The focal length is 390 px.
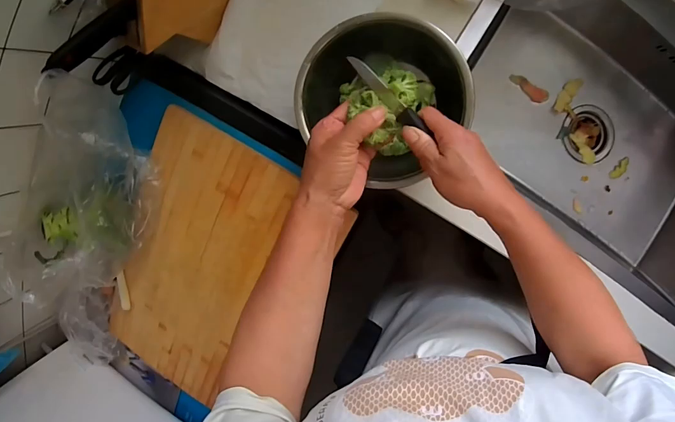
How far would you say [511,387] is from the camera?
25.0 cm

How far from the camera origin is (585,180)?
2.012 feet

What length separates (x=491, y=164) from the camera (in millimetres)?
326

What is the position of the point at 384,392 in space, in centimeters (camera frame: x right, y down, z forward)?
(3.4, 13.9, 27.6)

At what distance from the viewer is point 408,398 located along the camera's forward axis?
0.266 m

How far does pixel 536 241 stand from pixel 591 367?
0.436 feet

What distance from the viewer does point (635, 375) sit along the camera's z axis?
228 millimetres

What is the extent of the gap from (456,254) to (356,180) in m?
0.740

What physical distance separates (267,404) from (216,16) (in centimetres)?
49.5

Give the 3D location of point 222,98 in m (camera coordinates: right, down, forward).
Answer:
(-0.170, -0.162, 0.536)

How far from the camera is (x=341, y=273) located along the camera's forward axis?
1.191 metres

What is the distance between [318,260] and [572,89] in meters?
0.558

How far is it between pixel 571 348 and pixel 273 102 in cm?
47.5

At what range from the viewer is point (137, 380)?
25.74 inches

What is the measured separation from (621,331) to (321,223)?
30.1cm

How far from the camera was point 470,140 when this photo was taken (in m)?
0.333

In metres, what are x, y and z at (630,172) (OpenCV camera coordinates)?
(0.558, -0.078, 0.596)

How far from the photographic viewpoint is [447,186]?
1.070ft
